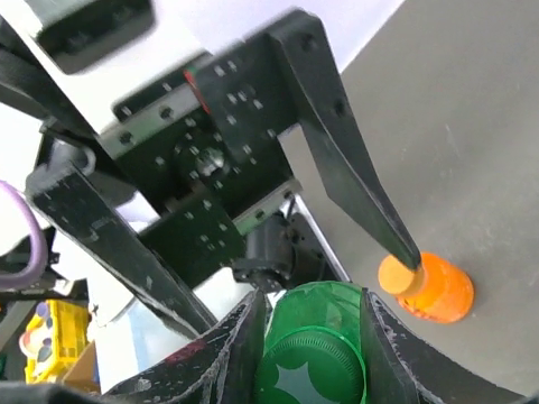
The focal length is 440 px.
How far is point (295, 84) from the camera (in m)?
0.195
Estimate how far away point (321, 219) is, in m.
0.643
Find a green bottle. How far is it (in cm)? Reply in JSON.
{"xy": [309, 384], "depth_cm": 11.4}
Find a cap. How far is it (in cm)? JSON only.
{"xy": [399, 281], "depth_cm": 39.8}
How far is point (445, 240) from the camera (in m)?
0.510
